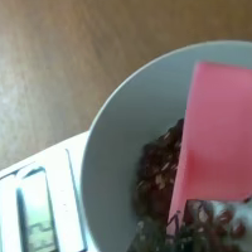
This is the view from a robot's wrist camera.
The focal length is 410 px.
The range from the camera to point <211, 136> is 10.7 cm.
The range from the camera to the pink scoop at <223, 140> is 10.7 cm.
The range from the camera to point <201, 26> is 30.7 cm.
